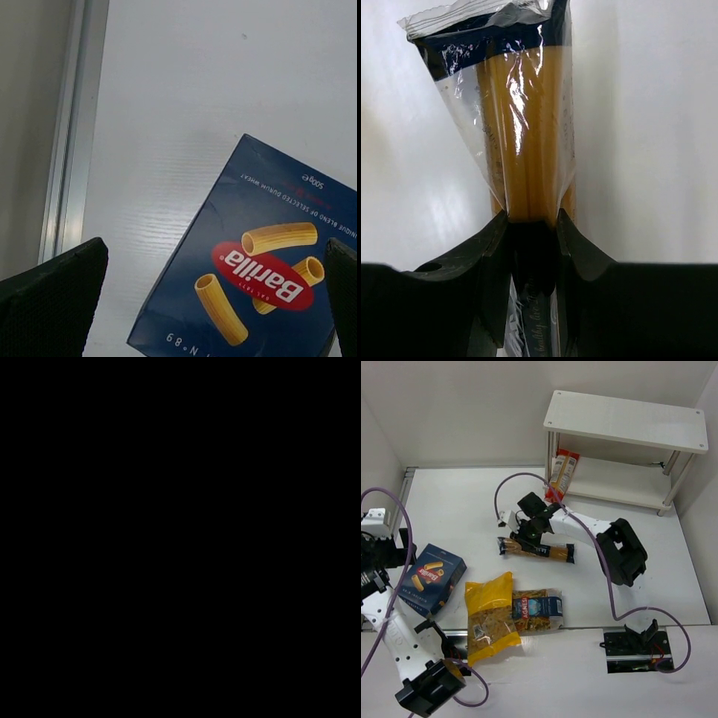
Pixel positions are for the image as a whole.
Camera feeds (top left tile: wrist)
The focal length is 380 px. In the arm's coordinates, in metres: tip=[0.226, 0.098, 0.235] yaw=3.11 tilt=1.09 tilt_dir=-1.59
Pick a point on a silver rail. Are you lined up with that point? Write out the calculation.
Silver rail: at (75, 113)
Spot straight below the gripper: (223, 262)
Error right in the picture ~ -0.165 m
Error up in the picture ~ 0.161 m
Picture right, in the arm's axes = (cos(yaw), sin(yaw)) = (cos(3.11), sin(3.11)) = (-1.000, 0.032)
Picture up, in the arm's axes = (-sin(yaw), cos(yaw)) = (-0.032, -1.000)
Move = error right * picture right + error up * picture up = -0.165 * (-1.000, 0.032) + 0.161 * (-0.032, -1.000) = (0.160, -0.166) m
New position = tip + move = (0.226, 0.098) + (0.160, -0.166) = (0.386, -0.068) m
Distance to move = sqrt(0.160**2 + (-0.166)**2) = 0.231 m
Lined up (within 0.02 m)? 0.231 >= 0.02, so no
